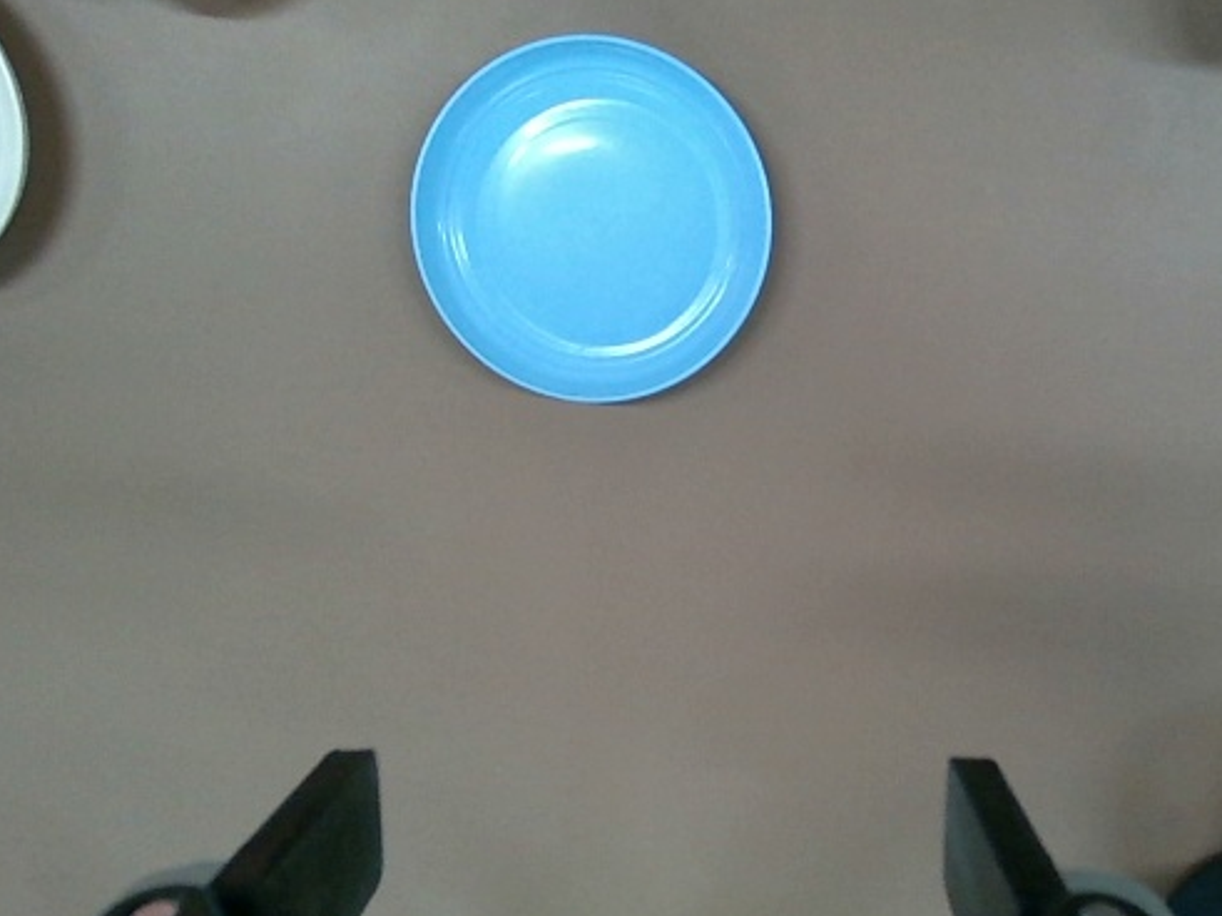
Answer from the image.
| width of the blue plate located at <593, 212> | 19.8 centimeters |
